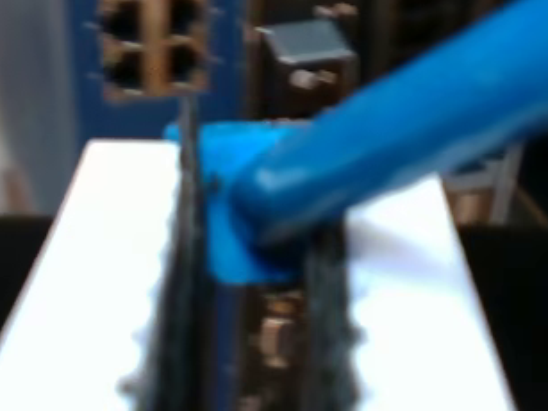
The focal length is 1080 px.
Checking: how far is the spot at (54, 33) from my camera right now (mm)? 294 millimeters
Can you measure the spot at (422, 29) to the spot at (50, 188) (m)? 0.142 meters
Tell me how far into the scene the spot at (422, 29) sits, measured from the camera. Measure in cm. 28.1 centimeters
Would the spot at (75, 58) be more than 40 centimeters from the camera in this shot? nope
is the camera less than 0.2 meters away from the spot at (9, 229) yep
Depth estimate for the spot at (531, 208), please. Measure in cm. 51.4 centimeters
